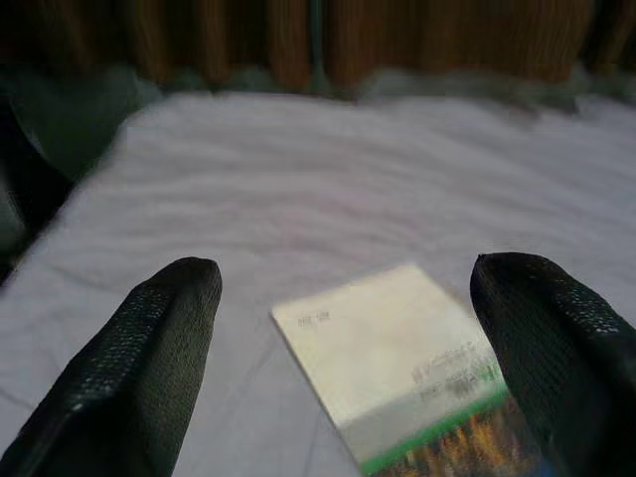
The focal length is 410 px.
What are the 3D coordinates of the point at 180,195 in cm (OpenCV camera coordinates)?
(-21.3, -6.7, 60.2)

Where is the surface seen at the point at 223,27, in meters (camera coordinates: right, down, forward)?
(-0.195, -0.418, 0.782)

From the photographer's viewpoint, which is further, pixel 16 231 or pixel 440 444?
pixel 16 231

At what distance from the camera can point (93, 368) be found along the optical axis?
59 millimetres

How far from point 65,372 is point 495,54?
1016mm

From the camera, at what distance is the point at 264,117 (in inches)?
32.87

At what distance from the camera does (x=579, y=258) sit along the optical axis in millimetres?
524

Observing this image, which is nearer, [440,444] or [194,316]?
[194,316]

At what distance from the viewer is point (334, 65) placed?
85.6cm

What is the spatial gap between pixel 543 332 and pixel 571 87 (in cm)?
110.3

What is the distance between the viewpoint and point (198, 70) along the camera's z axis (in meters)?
0.855

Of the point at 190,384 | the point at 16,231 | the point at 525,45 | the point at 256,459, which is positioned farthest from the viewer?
the point at 525,45

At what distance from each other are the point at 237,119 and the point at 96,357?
82.1cm

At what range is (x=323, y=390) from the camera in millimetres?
348

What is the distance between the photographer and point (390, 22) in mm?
856

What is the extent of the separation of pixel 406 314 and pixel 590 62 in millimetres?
832

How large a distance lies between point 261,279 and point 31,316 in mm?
234

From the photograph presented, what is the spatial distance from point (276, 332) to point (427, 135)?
0.576 meters

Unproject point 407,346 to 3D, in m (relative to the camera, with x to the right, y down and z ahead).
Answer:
(0.084, 0.104, 0.393)

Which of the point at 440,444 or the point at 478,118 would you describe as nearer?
the point at 440,444

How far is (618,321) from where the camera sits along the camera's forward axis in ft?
0.207

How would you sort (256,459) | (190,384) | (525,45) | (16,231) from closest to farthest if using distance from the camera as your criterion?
(190,384)
(256,459)
(16,231)
(525,45)

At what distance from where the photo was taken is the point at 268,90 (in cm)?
89.7
